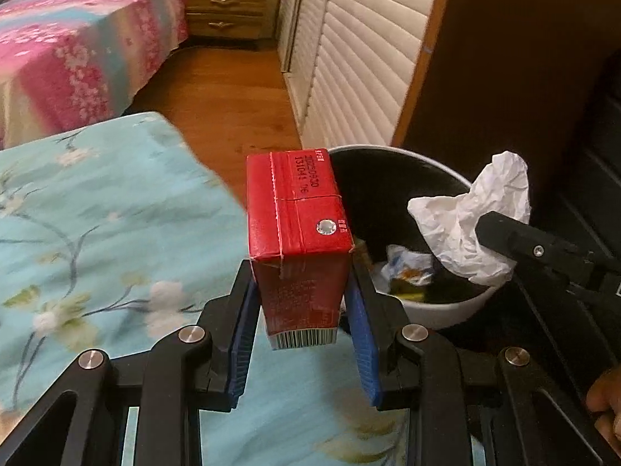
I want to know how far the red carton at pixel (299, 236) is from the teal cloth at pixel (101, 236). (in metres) 0.208 metres.
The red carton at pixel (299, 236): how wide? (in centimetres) 2.9 centimetres.
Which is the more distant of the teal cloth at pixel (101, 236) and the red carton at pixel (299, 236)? The teal cloth.
